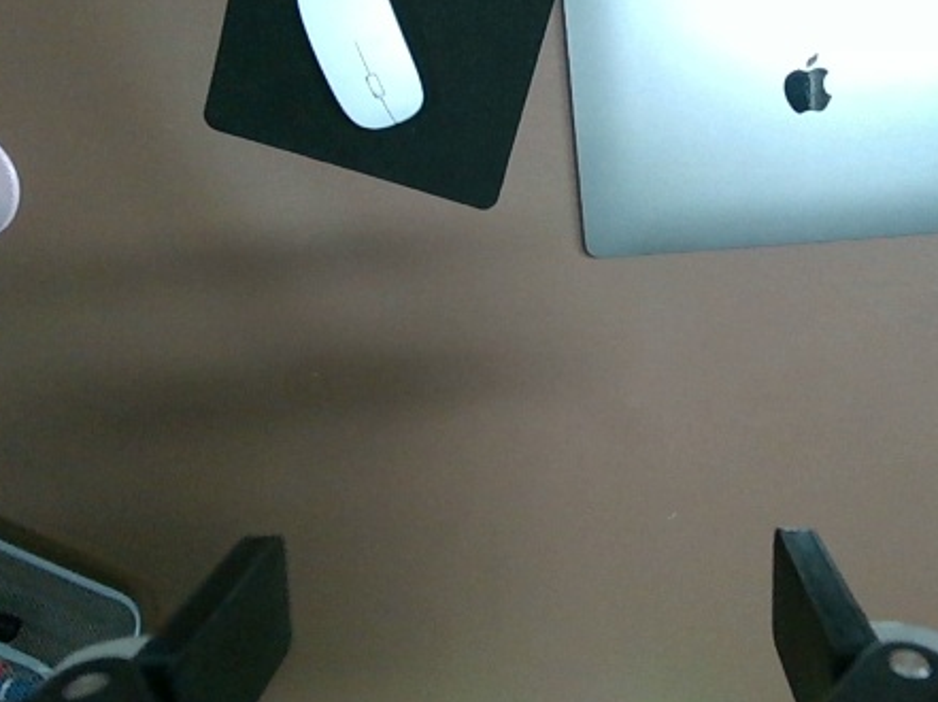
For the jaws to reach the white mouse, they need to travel 14.2cm left, 17.4cm up and 37.1cm forward.
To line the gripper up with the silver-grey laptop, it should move 14.5cm right and 13.2cm up.
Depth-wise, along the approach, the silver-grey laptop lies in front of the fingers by 38.4cm.
